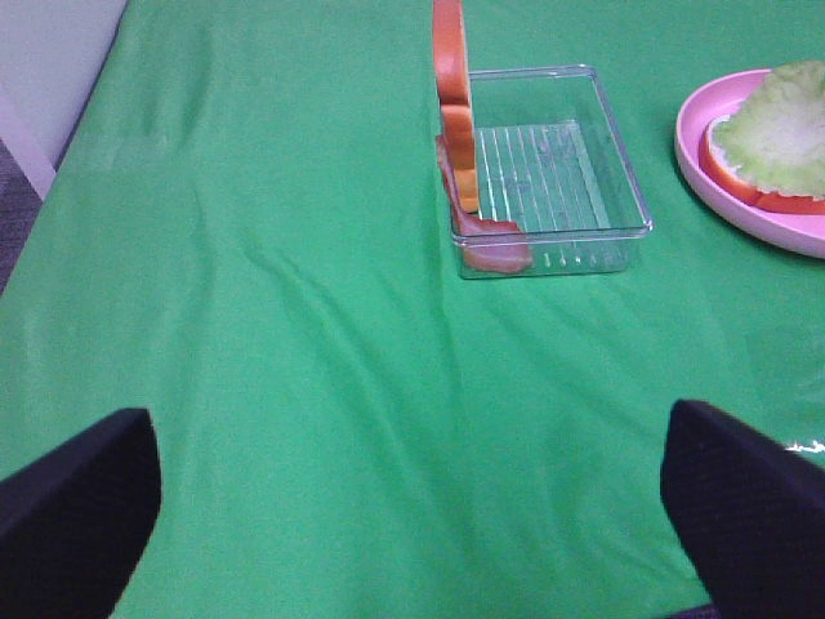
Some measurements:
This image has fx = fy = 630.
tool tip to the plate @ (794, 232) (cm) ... 41.3
